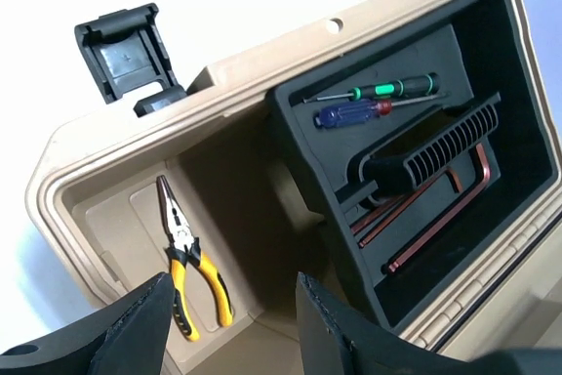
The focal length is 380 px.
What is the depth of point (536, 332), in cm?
29.5
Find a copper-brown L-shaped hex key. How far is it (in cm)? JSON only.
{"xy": [480, 161], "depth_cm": 39.4}
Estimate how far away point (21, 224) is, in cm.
32.7
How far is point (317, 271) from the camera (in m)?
0.45
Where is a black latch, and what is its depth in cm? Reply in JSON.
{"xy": [120, 44], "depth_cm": 23.0}
